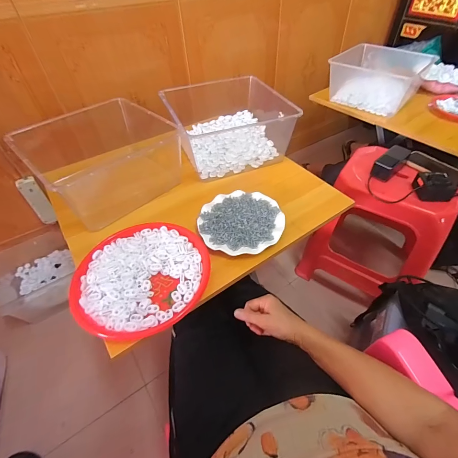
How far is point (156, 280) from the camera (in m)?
0.497
